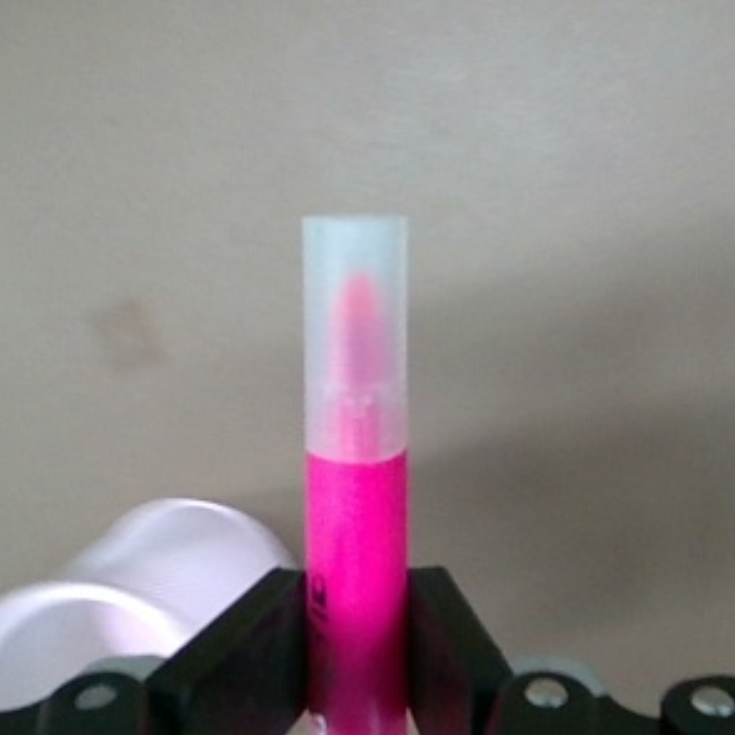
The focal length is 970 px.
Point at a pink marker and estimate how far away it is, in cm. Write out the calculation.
Location: (357, 502)
Edge pixels: (304, 527), (407, 526)
Span in pixels = √((407 − 304)² + (527 − 526)²) = 103 px
Actual span ≈ 1.5 cm
Depth = focal length × actual span ÷ span in pixels = 970 × 1.5 ÷ 103 = 14.1 cm
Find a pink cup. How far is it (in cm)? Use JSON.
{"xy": [123, 601], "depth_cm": 30.6}
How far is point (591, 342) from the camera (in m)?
0.362
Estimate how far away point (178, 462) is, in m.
0.386
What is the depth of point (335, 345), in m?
0.141
